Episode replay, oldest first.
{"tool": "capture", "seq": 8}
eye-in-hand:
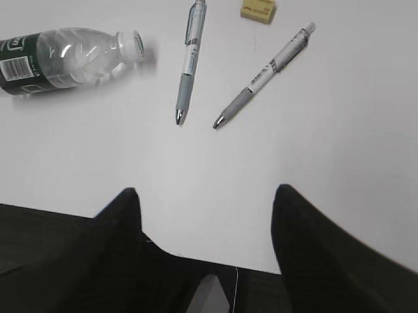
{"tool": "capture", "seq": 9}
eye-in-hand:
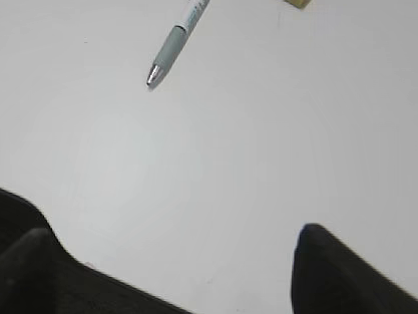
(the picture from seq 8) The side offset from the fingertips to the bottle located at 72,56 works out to 13 centimeters to the left.
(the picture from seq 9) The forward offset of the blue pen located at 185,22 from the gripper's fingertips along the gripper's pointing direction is 29 centimeters.
